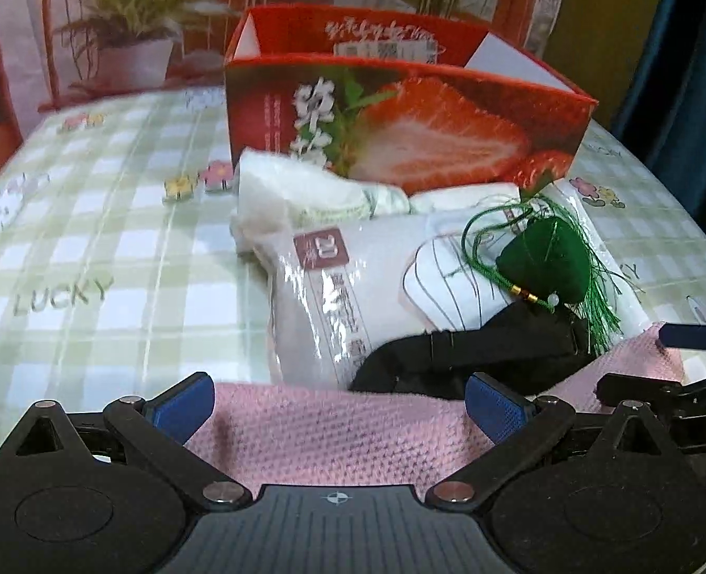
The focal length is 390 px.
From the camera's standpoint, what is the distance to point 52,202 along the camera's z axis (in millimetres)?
284

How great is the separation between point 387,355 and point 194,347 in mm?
112

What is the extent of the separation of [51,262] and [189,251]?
122 mm

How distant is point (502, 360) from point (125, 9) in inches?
26.18

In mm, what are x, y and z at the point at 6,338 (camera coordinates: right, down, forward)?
(-245, 38, 194)

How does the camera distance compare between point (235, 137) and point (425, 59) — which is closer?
point (235, 137)

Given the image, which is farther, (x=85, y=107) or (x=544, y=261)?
(x=85, y=107)

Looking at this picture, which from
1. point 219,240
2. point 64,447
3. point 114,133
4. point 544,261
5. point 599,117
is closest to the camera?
point 64,447

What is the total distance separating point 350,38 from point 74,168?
338 millimetres

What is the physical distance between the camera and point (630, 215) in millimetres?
370

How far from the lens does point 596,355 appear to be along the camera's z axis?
22.5cm

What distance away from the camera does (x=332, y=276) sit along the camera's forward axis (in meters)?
0.226

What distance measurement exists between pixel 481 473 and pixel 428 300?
0.167 metres

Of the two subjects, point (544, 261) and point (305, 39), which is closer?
point (544, 261)

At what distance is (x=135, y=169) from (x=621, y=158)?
0.646m

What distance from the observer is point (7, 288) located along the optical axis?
0.219 m

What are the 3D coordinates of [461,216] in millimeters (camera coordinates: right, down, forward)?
(78, -50, 271)

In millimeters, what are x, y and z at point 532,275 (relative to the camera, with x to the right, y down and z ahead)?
(111, -7, 224)

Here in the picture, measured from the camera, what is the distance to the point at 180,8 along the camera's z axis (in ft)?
1.424

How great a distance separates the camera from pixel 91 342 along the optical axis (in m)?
0.206

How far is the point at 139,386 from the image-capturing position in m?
0.195

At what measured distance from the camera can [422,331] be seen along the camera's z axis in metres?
0.218

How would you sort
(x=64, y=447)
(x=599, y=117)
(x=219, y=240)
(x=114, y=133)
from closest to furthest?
(x=64, y=447), (x=219, y=240), (x=114, y=133), (x=599, y=117)
